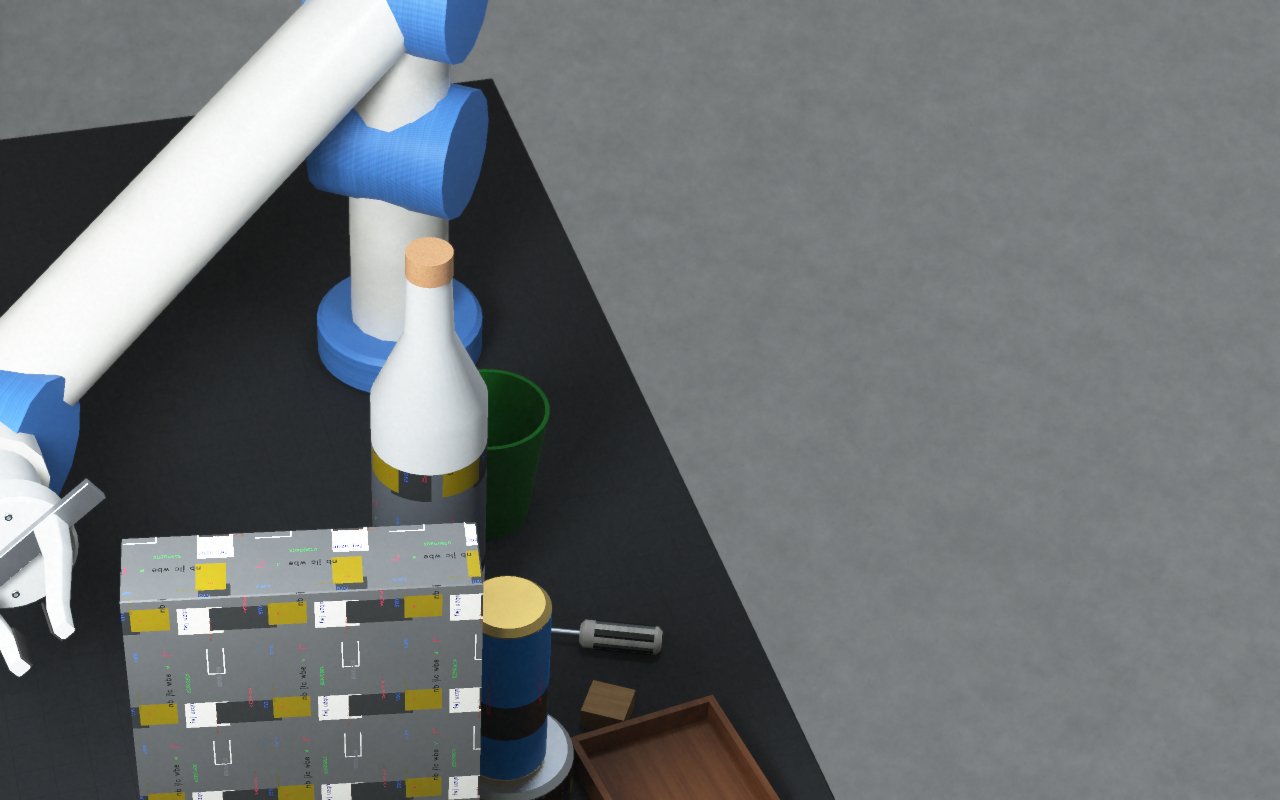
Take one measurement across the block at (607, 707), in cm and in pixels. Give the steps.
Actual size ≈ 3.2 cm
Edge pixels: (584, 702), (630, 713)
Size in pixels = √((630 − 584)² + (713 − 702)²) = 47 px
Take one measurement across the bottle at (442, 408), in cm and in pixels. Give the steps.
Actual size ≈ 7.5 cm
Edge pixels: (370, 408), (487, 408)
Size in pixels = 487 − 370 = 117 px
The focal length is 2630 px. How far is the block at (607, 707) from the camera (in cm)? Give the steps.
Distance from the camera = focal length × actual size / size in pixels = 2630 × 3.2 / 47 = 179.1 cm
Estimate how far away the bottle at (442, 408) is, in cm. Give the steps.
Distance from the camera = focal length × actual size / size in pixels = 2630 × 7.5 / 117 = 168.6 cm
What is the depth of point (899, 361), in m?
3.309
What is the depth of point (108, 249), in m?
1.696
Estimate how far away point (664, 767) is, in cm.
170.4
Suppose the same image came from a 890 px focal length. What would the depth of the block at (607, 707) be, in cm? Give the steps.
Distance from the camera = focal length × actual size / size in pixels = 890 × 3.2 / 47 = 60.6 cm
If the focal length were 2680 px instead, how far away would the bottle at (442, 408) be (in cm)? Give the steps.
Distance from the camera = focal length × actual size / size in pixels = 2680 × 7.5 / 117 = 171.8 cm
